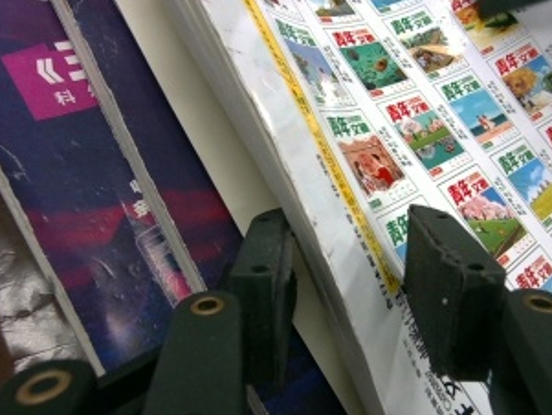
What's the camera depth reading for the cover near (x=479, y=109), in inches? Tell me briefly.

About 6.9 in.

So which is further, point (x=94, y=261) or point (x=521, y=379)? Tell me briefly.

Farther: point (x=94, y=261)

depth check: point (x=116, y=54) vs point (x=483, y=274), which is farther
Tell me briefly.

Point (x=116, y=54), I'd say.

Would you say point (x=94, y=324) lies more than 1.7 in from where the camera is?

Yes.

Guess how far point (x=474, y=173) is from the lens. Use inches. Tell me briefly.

Estimated at 6.3 in.

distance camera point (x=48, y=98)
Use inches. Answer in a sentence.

It's 4.9 in away.

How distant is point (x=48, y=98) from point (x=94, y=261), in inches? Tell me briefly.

Just about 2.1 in.

